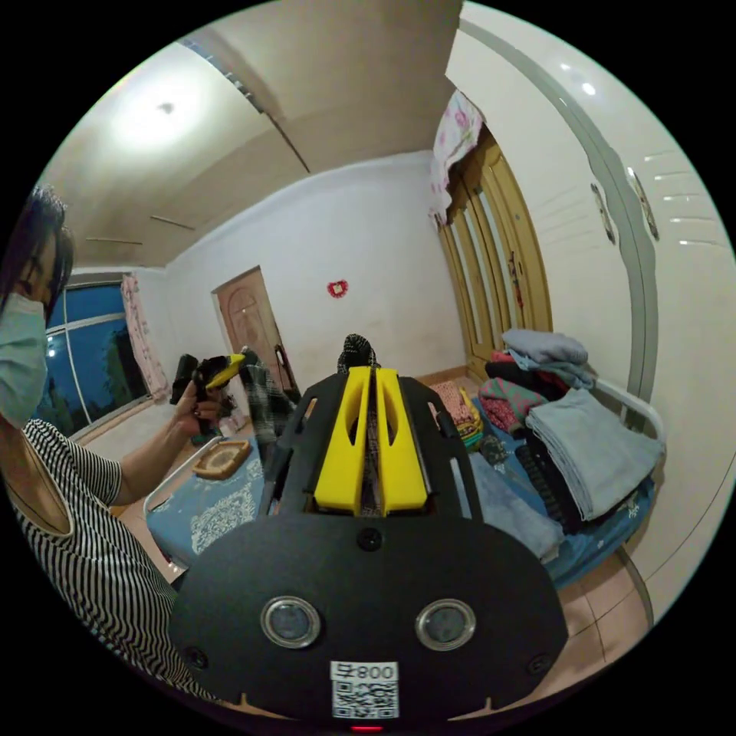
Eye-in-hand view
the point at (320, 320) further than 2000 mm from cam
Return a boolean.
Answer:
True
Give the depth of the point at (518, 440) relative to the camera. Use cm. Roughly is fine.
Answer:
111 cm.
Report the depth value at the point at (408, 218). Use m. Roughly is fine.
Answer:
3.12 m.
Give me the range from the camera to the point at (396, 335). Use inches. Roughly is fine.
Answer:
150 in.
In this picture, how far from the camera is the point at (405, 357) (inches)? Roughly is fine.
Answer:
155 in.
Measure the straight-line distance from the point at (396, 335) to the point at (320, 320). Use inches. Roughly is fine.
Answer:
55 in.
